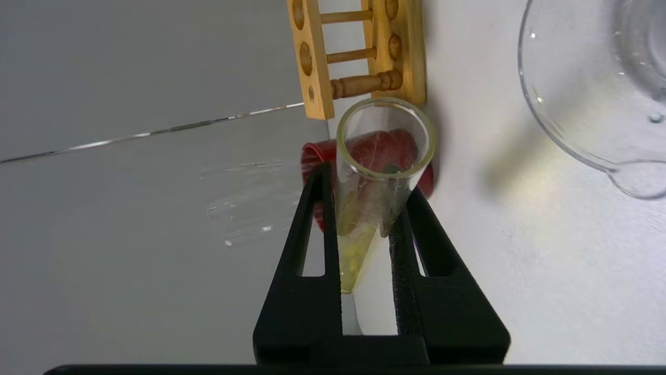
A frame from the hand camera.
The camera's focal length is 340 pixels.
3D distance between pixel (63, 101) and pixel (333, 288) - 405 millimeters.
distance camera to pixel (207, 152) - 418 millimeters.
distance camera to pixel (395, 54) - 264 millimeters.
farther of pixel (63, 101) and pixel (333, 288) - Pixel (63, 101).
